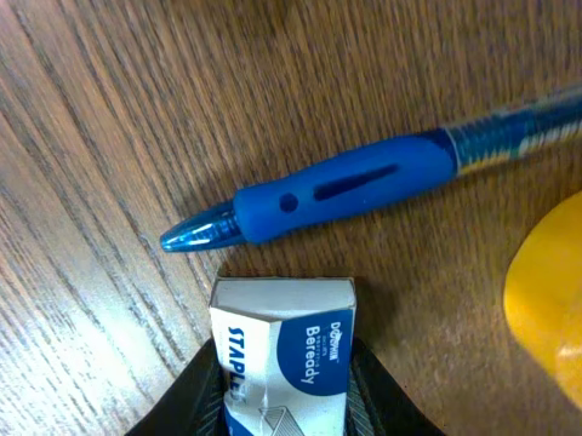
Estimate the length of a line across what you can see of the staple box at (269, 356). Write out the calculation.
Physical span ≈ 2.7 cm
Edge pixels: (216, 356), (351, 356)
Span in pixels = 351 - 216 = 135 px
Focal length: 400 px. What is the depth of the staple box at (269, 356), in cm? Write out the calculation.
Depth = focal length * physical span / span in pixels = 400 * 2.7 / 135 = 8.0 cm
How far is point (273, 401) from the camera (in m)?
0.079
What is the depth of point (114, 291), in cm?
9.1
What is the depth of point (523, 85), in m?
0.078
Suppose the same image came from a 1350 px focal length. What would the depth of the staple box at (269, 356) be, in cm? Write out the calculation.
Depth = focal length * physical span / span in pixels = 1350 * 2.7 / 135 = 27.0 cm
